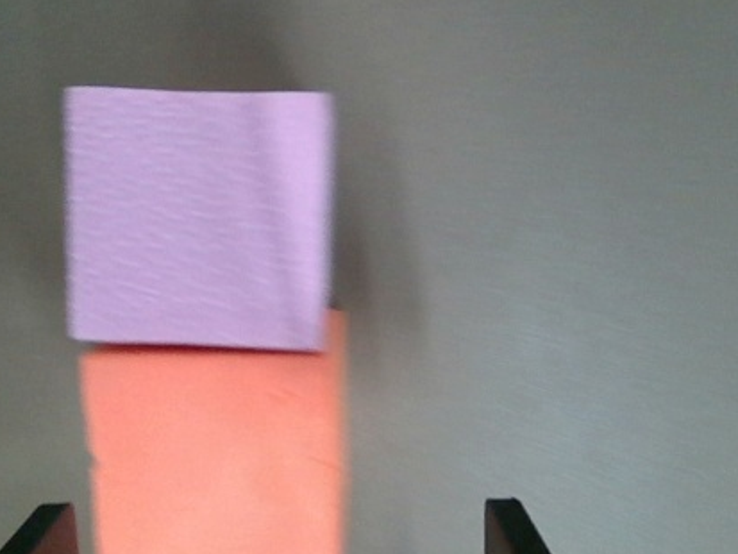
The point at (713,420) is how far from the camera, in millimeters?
232 mm.
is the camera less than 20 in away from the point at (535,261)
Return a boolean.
True
